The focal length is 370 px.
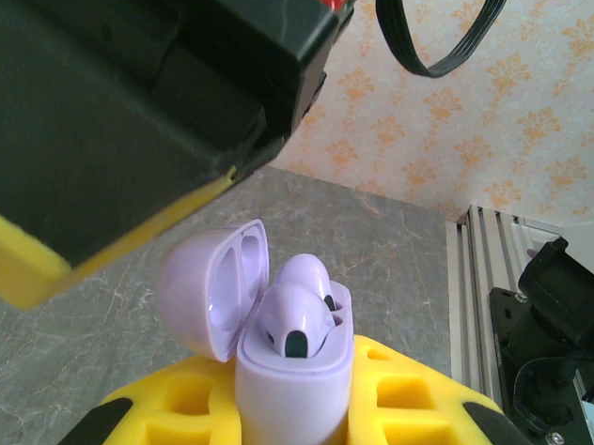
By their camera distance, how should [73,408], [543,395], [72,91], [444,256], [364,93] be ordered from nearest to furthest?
[72,91], [73,408], [543,395], [444,256], [364,93]

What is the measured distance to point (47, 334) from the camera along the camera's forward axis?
1.147ft

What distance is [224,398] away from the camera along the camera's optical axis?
0.202 feet

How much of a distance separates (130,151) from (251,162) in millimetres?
38

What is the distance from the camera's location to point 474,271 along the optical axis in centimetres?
52.5

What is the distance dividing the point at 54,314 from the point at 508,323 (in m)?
0.500

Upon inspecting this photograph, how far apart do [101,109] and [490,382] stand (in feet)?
1.411

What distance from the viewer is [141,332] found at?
1.199 feet

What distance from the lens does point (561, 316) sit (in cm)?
31.3

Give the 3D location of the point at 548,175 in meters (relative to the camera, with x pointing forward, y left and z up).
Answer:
(0.591, -0.401, 0.076)

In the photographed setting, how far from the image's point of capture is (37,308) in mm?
371

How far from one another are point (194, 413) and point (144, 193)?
0.042 metres

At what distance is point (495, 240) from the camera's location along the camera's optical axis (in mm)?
577

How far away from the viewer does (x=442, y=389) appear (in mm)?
65

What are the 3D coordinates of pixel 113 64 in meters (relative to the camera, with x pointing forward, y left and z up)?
(0.065, 0.033, 0.028)

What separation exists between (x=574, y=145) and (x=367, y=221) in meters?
0.329

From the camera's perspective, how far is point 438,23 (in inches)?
20.59

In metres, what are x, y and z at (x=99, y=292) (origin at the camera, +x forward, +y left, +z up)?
(0.398, 0.216, -0.076)

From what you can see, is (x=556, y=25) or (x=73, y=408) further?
(x=556, y=25)

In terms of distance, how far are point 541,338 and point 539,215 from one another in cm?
34.7

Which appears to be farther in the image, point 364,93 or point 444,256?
point 364,93

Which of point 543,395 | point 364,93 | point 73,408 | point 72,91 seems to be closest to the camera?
point 72,91

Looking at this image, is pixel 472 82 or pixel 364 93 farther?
pixel 364 93
